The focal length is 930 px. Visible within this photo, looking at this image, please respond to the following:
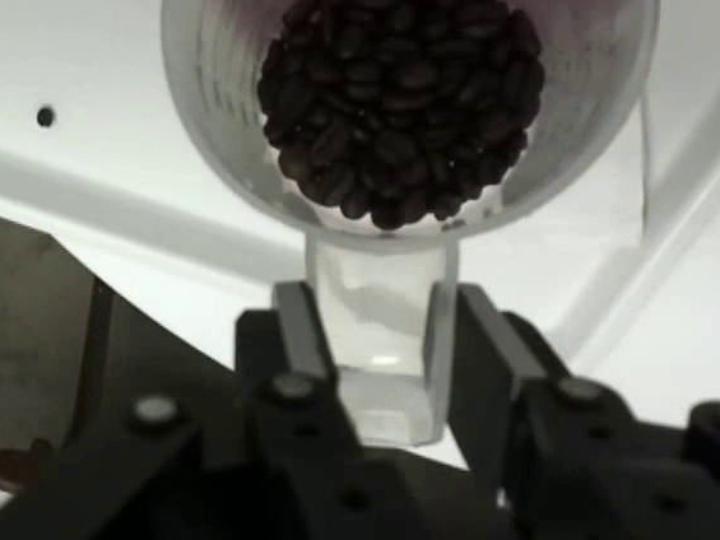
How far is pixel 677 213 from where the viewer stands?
43.7cm

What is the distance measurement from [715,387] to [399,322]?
396 millimetres

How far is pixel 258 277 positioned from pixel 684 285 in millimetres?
205

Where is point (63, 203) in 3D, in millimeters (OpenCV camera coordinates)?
(-147, -33, 446)

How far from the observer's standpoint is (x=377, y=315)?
0.173m

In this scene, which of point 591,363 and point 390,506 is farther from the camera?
point 591,363

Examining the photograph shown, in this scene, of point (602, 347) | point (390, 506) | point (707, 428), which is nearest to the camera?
point (390, 506)

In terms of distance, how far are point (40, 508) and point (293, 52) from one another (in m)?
0.121

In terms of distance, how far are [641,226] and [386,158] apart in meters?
0.288

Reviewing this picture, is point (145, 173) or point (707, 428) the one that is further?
point (145, 173)

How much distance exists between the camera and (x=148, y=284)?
1.611 feet

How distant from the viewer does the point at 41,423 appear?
63.85 inches

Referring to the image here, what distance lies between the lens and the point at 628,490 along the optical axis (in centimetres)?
10.7

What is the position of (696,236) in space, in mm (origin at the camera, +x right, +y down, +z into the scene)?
(145, -15, 441)

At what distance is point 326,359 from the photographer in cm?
14.2

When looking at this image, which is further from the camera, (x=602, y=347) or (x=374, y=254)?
(x=602, y=347)

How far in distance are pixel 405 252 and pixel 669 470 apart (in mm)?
68

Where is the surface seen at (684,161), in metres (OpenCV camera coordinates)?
(0.138, -0.048, 0.435)

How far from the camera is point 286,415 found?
0.407 ft

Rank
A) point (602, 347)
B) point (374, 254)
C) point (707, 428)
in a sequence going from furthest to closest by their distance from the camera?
point (602, 347) > point (374, 254) > point (707, 428)

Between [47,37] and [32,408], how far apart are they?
1.319 meters

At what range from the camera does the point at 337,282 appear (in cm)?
17.2

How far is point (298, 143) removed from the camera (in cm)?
19.7
